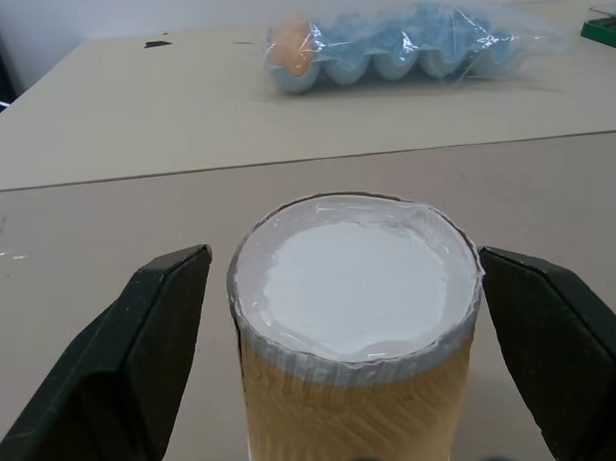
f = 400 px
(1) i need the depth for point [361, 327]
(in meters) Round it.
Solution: 0.08m
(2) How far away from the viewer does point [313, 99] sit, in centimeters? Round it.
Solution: 36cm
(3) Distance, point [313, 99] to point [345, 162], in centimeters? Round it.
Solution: 12cm
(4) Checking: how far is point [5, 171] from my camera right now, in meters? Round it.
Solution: 0.30m
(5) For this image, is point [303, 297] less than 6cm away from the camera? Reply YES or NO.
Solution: NO
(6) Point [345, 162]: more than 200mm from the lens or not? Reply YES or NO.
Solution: YES
